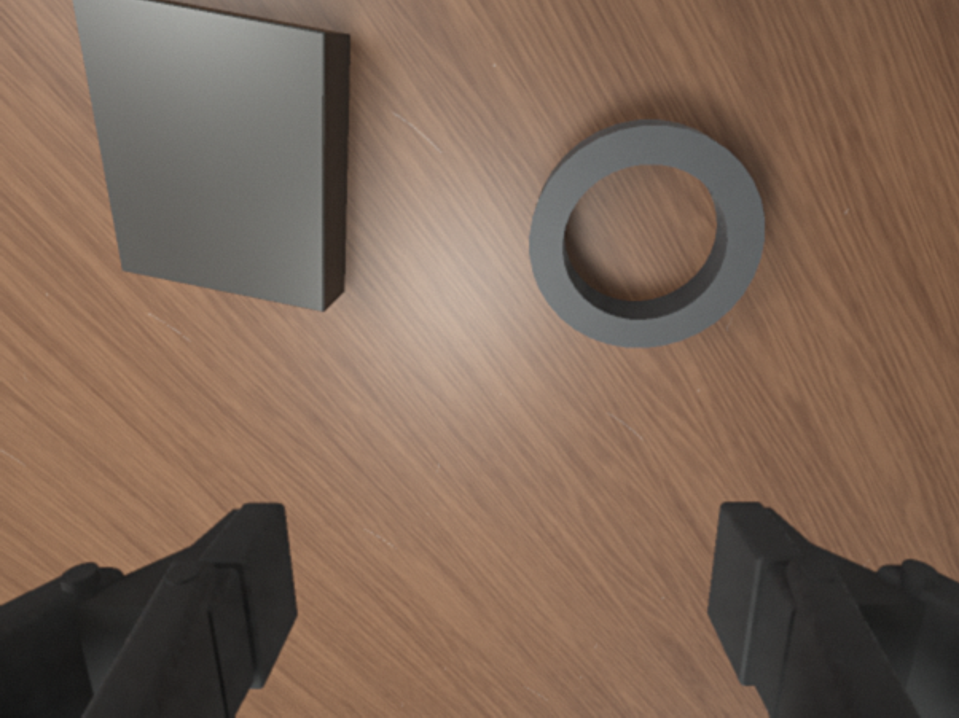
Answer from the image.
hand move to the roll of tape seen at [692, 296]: 94 millimetres to the right, then 15 millimetres up, then 177 millimetres forward
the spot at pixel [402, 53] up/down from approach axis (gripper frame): 128 millimetres up
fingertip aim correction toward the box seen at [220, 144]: 131 millimetres to the left, then 87 millimetres up
